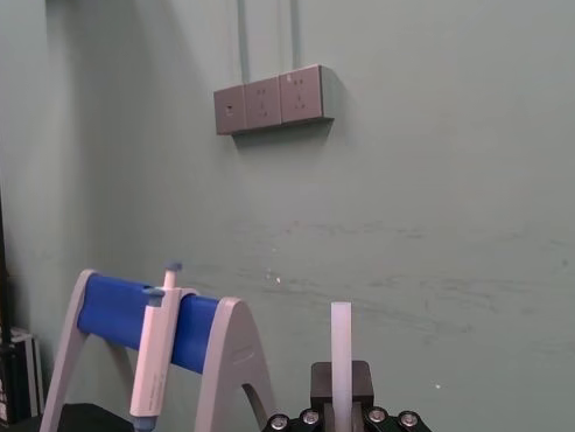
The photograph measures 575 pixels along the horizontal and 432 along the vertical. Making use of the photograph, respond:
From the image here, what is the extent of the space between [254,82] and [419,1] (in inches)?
12.50

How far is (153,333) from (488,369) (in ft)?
1.537

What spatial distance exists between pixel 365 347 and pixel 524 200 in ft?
1.144

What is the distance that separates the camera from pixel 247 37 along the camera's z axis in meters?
0.890

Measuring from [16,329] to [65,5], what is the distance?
1089 mm

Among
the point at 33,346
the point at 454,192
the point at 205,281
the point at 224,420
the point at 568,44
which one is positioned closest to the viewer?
the point at 224,420

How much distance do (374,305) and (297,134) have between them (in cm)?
32.8

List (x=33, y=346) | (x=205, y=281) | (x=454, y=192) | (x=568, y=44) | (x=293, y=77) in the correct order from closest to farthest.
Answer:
(x=568, y=44), (x=454, y=192), (x=293, y=77), (x=205, y=281), (x=33, y=346)

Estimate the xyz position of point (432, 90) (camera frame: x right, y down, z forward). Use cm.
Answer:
(21.4, -18.6, 66.5)

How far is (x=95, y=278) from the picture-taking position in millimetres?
591

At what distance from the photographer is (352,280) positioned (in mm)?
774

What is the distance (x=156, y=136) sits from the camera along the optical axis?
43.13 inches

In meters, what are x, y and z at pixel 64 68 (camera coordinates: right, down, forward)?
(-0.649, -0.431, 1.363)

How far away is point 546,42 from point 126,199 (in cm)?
99.2

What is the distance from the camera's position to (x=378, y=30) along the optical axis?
0.714 meters

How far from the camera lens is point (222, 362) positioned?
16.24 inches

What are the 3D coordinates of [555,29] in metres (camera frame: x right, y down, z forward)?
(0.340, -0.236, 0.557)

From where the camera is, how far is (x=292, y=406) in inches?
34.65

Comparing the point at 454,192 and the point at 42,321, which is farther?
the point at 42,321

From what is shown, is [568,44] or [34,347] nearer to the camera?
[568,44]

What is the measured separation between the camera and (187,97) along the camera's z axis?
1.018 m

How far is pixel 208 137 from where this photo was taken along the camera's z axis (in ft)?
3.218

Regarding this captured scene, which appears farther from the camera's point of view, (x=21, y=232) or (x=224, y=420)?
(x=21, y=232)
